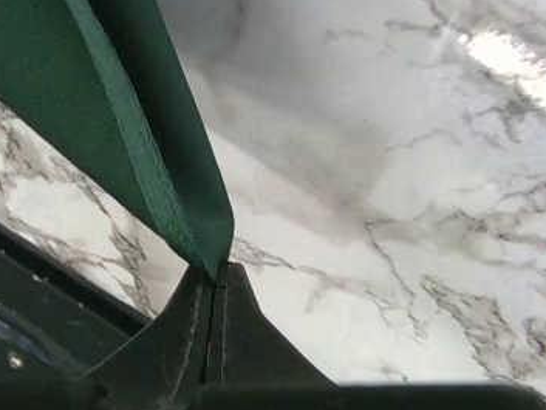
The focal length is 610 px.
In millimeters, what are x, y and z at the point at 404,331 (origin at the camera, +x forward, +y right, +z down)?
(252, 54, 52)

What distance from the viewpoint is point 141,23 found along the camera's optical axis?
171 mm

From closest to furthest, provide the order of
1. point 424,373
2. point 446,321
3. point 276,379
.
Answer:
point 276,379, point 446,321, point 424,373

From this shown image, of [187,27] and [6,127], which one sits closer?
[187,27]

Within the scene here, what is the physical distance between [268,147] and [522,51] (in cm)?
8.6

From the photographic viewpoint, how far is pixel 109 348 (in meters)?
0.323

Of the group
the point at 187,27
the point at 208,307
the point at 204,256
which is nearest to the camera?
the point at 208,307

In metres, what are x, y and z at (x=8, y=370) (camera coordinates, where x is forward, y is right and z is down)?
(0.359, -0.160, 0.100)

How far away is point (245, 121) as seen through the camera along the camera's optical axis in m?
0.211

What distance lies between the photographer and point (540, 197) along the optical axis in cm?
19.8

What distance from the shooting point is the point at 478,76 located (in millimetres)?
180

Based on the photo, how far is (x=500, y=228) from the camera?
20.9 centimetres

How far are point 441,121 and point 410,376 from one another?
0.127 meters

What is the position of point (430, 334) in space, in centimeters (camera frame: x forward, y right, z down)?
(24.9, 6.3, 5.2)

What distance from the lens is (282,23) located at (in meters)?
0.186

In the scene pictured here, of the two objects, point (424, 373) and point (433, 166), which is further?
point (424, 373)

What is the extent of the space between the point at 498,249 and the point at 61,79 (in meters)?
0.158

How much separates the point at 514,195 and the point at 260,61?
0.305 feet

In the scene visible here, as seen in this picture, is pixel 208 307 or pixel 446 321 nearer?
pixel 208 307

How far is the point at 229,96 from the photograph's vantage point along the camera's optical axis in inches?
8.12

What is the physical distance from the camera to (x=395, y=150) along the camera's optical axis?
20.2 cm

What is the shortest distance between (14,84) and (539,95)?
0.164m

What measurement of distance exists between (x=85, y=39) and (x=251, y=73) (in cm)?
5.3
